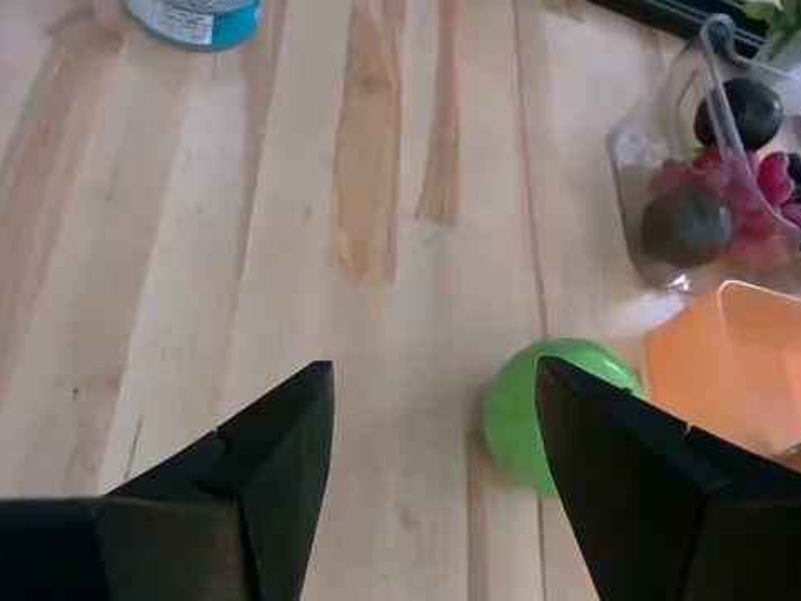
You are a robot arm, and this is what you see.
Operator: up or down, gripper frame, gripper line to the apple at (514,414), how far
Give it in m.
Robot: Down by 0.089 metres
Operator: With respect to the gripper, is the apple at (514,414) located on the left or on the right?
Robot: Right
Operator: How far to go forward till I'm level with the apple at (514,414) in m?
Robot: About 0.127 metres
